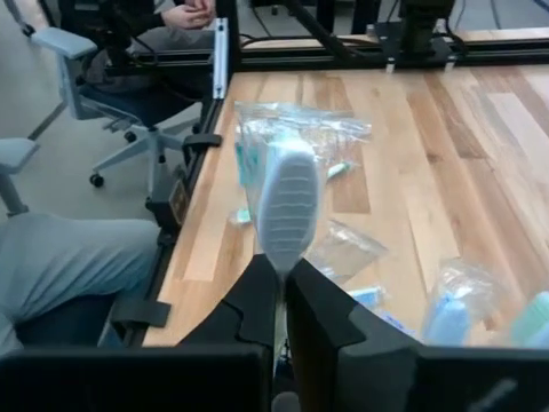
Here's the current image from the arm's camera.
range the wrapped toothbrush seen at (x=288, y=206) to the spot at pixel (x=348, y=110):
60.1 centimetres
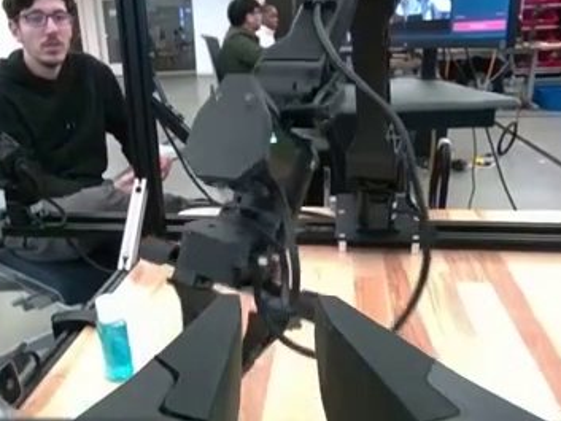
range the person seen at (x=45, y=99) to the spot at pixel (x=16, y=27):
22.9 centimetres
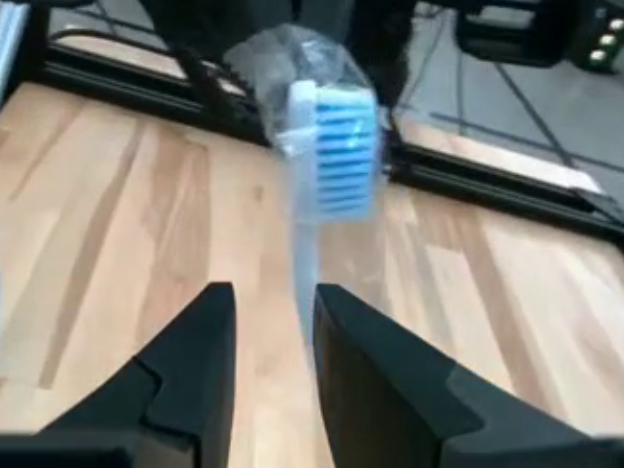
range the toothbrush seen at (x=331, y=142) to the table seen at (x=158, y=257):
41.9 centimetres
